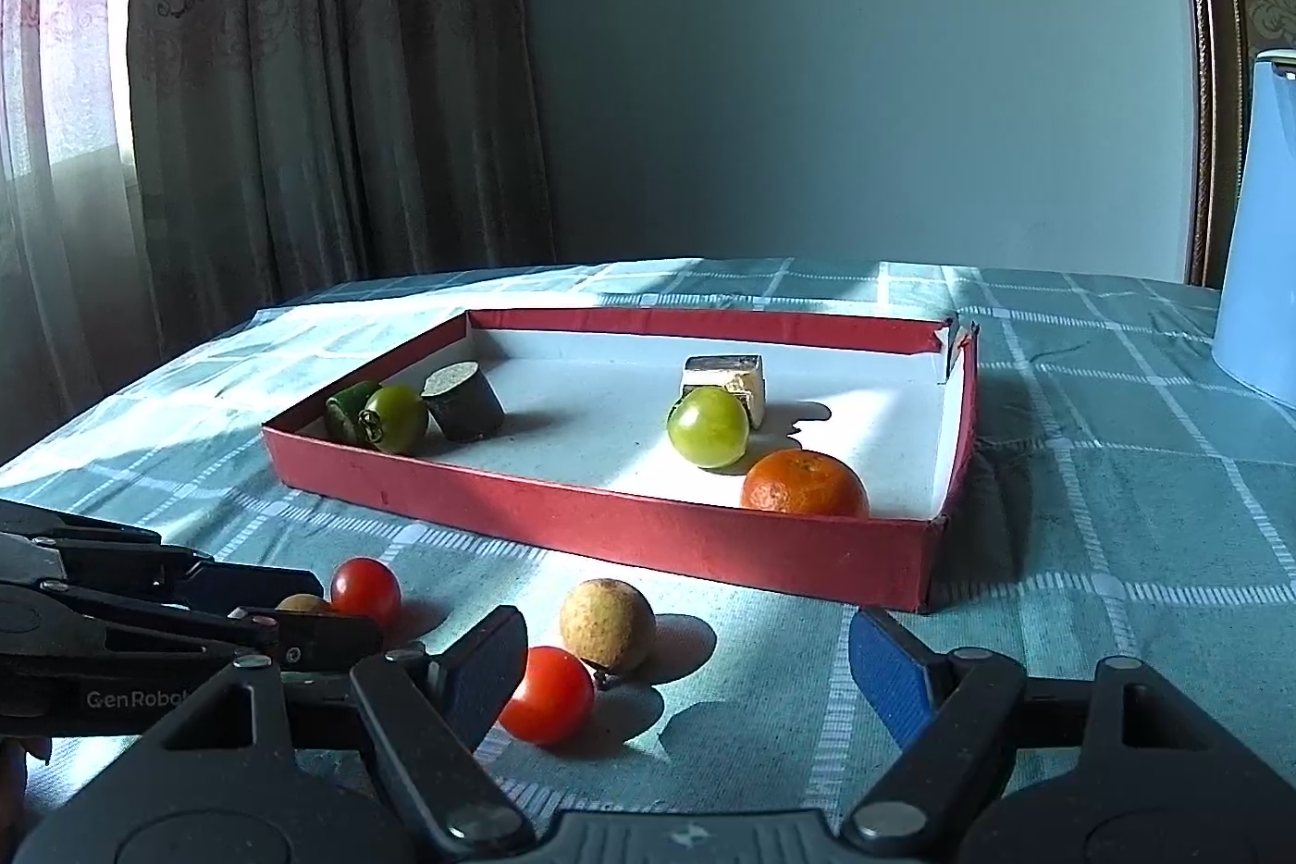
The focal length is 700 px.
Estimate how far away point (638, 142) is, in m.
1.23
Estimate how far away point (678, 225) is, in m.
1.27
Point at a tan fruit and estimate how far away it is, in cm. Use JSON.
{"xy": [609, 625], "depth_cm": 18.9}
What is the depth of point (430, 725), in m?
0.07
